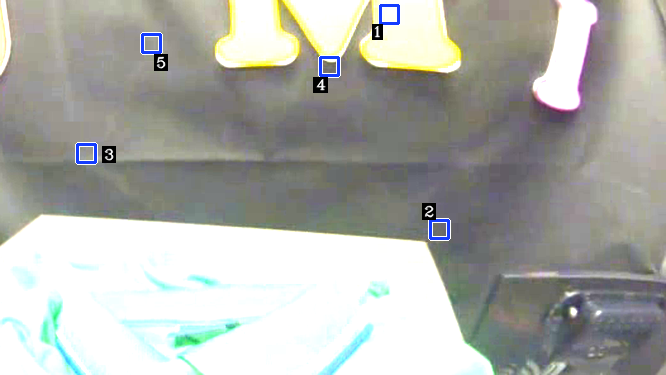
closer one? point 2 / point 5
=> point 5
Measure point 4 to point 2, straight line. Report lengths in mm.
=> 397 millimeters
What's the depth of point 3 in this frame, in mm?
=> 600 millimeters
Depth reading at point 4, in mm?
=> 592 millimeters
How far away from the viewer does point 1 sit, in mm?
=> 553 millimeters
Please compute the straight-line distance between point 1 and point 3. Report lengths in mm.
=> 556 millimeters
